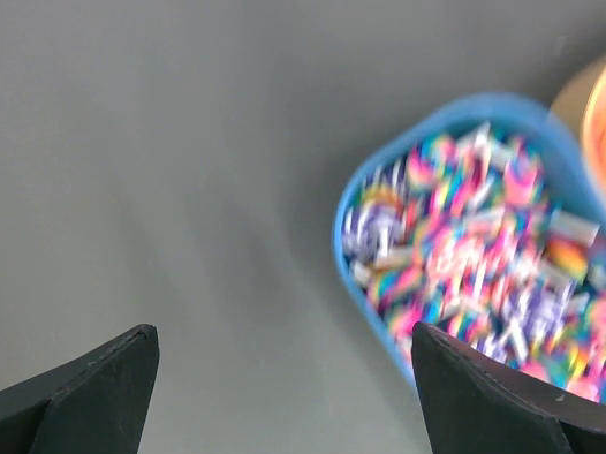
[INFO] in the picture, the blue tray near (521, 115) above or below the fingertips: above
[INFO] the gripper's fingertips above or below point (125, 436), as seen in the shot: above
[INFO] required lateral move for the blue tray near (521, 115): right
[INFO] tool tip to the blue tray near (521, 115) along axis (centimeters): 7.8
